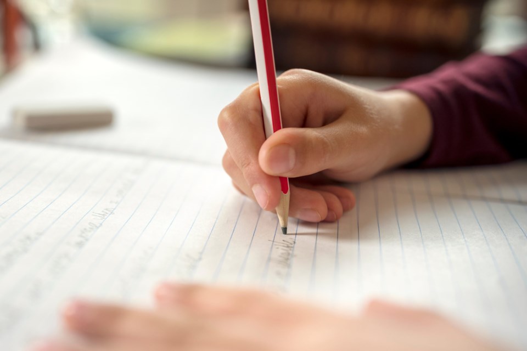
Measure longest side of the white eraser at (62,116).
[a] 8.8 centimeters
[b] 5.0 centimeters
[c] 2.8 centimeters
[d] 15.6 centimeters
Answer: [b]
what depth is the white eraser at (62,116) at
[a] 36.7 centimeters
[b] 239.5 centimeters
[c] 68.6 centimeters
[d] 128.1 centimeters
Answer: [a]
